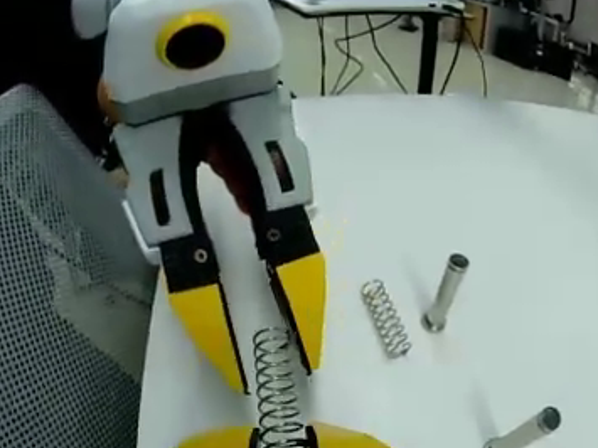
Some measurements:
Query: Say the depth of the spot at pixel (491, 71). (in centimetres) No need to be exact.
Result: 324
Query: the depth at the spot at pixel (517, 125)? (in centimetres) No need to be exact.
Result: 46
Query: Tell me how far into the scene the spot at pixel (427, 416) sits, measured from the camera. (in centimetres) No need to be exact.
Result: 17
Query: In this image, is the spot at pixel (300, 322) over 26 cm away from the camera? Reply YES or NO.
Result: NO
